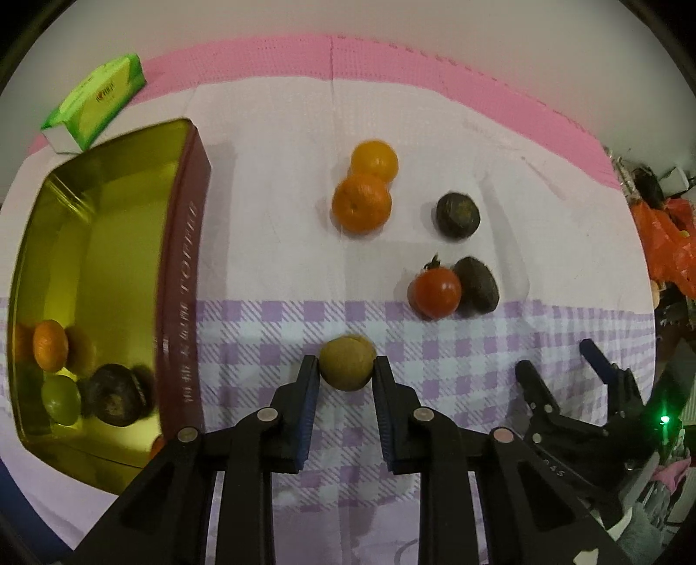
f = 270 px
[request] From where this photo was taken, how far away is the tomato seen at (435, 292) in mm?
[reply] 150
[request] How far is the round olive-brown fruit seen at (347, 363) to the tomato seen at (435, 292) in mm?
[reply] 69
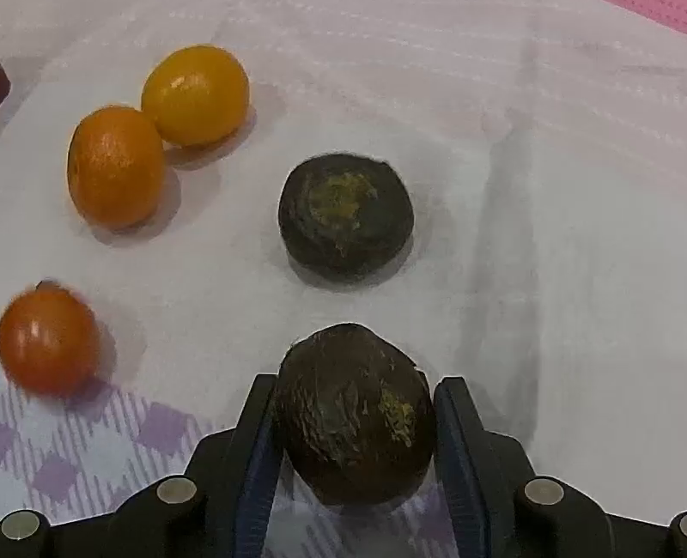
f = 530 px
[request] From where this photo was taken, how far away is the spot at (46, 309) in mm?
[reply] 120
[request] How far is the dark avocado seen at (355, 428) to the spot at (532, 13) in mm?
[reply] 201
